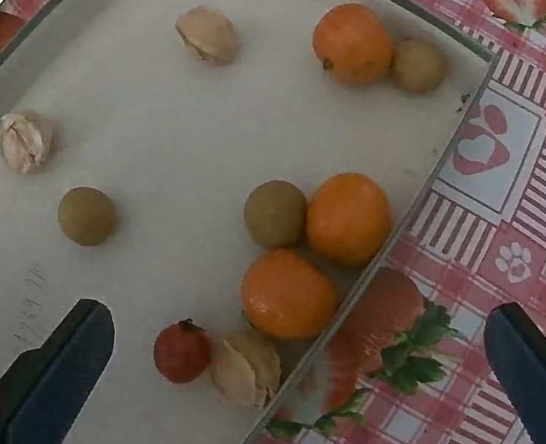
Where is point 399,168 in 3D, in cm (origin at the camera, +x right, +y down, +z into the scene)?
(5.7, -2.4, 19.5)

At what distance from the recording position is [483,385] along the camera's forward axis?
172 millimetres

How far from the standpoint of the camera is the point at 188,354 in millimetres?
164

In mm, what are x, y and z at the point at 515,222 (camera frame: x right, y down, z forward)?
(113, 2, 187)

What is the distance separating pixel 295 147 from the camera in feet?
0.658

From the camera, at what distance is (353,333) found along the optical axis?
183mm

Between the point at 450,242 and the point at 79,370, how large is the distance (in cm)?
15.8

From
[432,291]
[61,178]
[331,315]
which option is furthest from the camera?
[61,178]

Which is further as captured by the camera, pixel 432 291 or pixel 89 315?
pixel 432 291

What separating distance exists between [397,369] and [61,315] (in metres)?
0.151

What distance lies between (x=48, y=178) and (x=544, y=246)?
0.245 m

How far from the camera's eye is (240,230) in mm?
193

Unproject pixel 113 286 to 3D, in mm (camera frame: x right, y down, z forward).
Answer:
(-71, 30, 191)

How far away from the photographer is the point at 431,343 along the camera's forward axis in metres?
0.179

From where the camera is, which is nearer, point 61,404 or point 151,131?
point 61,404

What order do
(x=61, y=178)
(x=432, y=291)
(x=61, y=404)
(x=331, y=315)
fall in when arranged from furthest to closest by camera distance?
(x=61, y=178) > (x=432, y=291) > (x=331, y=315) > (x=61, y=404)

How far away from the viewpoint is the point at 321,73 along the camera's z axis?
0.209 meters

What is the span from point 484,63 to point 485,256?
3.46 inches

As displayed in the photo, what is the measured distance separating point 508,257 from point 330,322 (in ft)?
0.305

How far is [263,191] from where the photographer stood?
0.174 metres

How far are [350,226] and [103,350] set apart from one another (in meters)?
0.096

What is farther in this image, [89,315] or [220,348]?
[220,348]

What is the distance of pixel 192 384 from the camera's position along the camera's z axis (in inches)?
7.06
